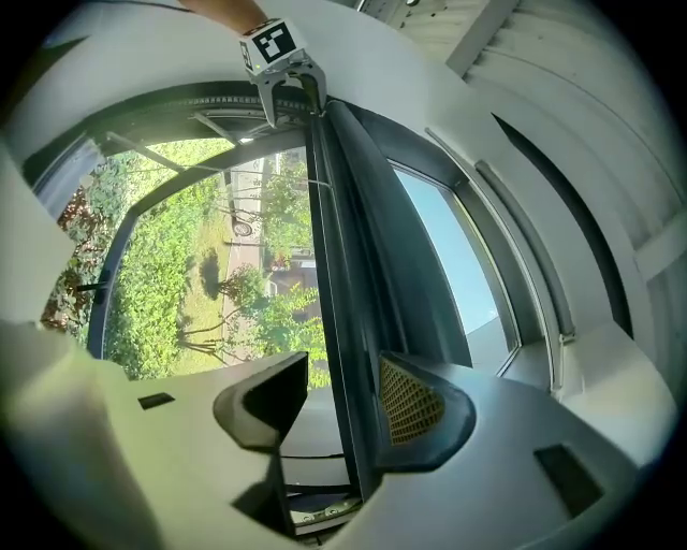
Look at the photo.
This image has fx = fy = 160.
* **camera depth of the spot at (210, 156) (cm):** 34.5
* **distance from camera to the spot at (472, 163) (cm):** 51.3
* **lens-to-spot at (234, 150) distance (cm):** 35.5
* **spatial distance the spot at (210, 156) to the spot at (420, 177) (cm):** 75.6
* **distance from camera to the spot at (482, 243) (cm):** 54.8
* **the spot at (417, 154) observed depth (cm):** 49.0
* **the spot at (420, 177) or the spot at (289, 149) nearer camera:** spot at (289, 149)
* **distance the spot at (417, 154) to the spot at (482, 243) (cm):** 44.4
